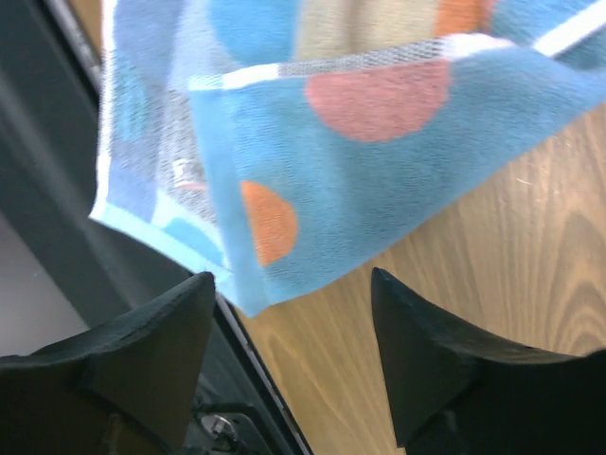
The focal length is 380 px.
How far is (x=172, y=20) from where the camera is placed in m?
0.158

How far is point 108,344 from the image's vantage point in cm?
7.7

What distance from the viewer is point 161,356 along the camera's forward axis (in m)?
0.095

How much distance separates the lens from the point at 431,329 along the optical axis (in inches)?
3.38

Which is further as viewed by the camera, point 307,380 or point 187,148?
point 307,380

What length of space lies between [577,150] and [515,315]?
0.083m

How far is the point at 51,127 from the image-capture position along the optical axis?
20.7cm

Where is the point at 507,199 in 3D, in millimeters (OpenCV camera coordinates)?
(84, -13, 153)

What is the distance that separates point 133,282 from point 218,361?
8.3 centimetres

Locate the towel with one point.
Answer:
[379, 142]

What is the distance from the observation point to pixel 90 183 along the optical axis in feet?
0.721

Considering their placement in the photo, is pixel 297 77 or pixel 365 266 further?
pixel 365 266

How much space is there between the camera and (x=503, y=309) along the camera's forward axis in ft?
0.592

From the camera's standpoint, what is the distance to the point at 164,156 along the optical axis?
0.195 metres

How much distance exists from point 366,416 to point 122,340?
0.719 feet

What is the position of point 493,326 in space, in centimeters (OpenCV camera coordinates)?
(9.5, 4.8, 18.7)

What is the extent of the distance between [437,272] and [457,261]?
0.011 meters

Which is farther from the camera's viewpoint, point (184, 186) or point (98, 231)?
point (98, 231)
